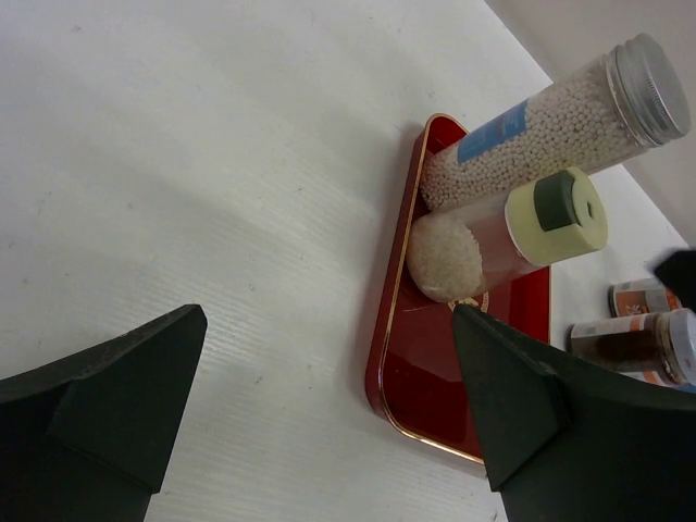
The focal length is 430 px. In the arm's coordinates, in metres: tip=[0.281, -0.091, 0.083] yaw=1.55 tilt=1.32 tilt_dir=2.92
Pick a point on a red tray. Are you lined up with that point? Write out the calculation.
Red tray: at (414, 386)
Spot straight below the gripper: (237, 344)
Offset right in the image ≈ 0.116 m
Offset up in the image ≈ -0.014 m
Image right, in the arm's axes = (cos(yaw), sin(yaw)) = (cos(1.55), sin(1.55)) = (0.021, 1.000)
Image up, in the arm's axes = (-sin(yaw), cos(yaw)) = (-1.000, 0.021)
Move = offset right × image right + offset up × image up = 0.116 × (0.021, 1.000) + (-0.014) × (-1.000, 0.021) = (0.016, 0.116) m
Goal = tip + move = (0.281, -0.091) + (0.016, 0.116) = (0.297, 0.025) m
Distance to move = √(0.016² + 0.116²) = 0.117 m
Lined up (within 0.02 m)? 0.117 ≥ 0.02, so no
